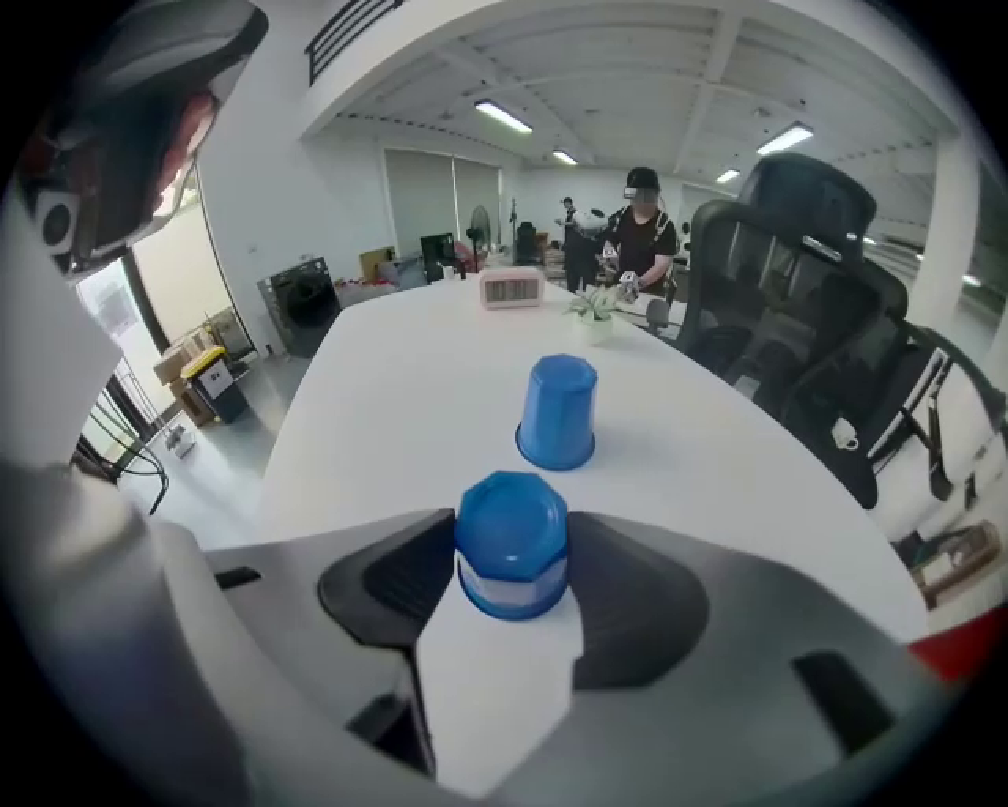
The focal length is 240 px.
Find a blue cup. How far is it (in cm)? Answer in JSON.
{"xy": [555, 438], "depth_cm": 17.3}
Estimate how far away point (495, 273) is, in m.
0.44
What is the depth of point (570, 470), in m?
0.19
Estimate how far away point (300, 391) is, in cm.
28.5
